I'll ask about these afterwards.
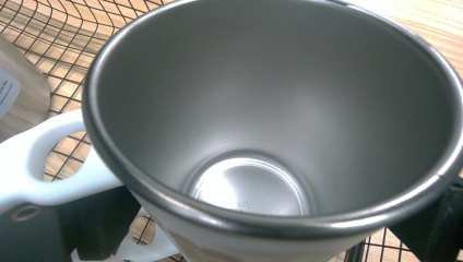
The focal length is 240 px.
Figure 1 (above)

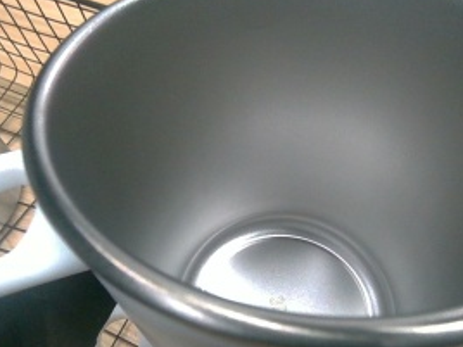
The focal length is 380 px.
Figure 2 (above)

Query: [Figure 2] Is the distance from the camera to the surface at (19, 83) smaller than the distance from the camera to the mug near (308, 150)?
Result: Nope.
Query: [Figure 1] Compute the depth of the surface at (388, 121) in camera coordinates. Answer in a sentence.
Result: It's 7.7 cm away.
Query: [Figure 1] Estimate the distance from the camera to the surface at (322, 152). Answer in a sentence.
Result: Its depth is about 10.2 cm.
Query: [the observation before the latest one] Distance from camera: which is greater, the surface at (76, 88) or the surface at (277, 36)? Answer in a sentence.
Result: I'd go with the surface at (76, 88).
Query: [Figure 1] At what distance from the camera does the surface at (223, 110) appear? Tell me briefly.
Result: Approximately 10.8 cm.
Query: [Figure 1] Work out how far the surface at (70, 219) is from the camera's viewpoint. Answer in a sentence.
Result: I'd say 5.7 cm.
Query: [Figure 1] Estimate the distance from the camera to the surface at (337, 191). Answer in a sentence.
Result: That's 9.5 cm.
